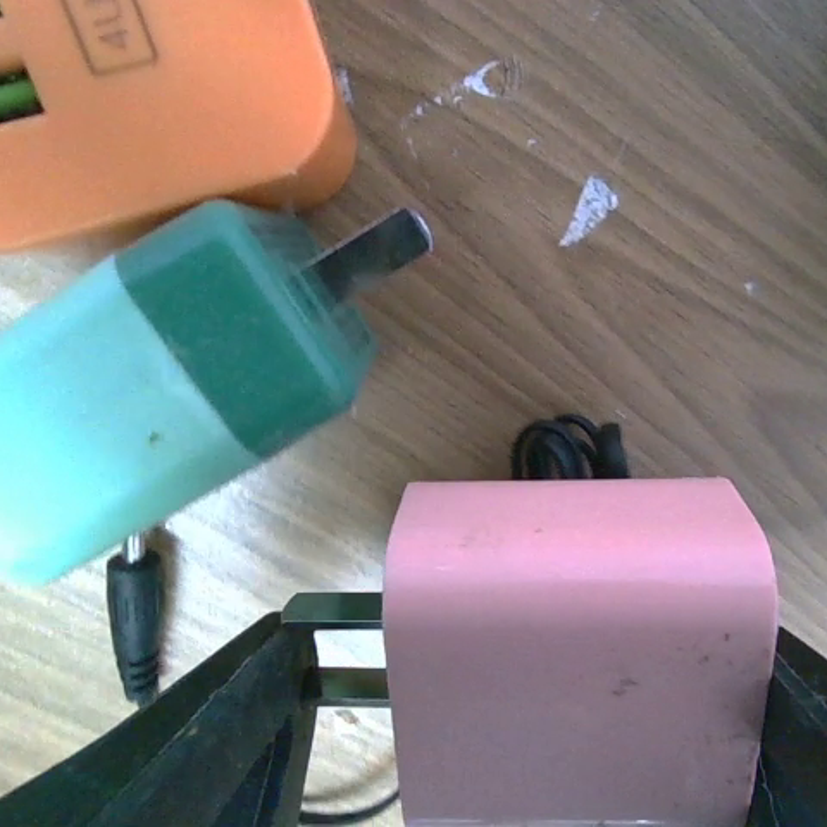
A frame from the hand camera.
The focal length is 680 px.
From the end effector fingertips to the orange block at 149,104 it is 8 cm.
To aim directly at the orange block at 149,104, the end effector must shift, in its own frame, up.
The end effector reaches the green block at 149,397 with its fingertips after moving 4 cm to the left, 4 cm up and 1 cm back.
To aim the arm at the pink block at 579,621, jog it 1 cm to the right and 2 cm up.
